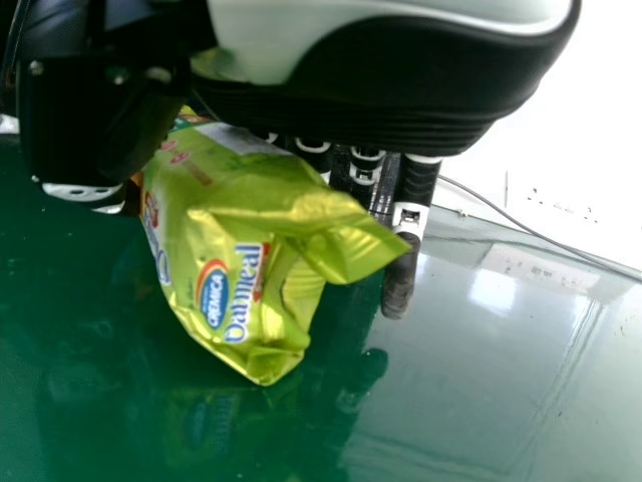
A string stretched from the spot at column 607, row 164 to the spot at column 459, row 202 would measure 0.264 meters.
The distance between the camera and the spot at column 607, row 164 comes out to 0.529 meters.
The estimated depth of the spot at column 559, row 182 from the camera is 0.557 meters.
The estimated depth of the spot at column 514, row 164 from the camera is 0.562 meters.
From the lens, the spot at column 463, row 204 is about 0.579 meters away.
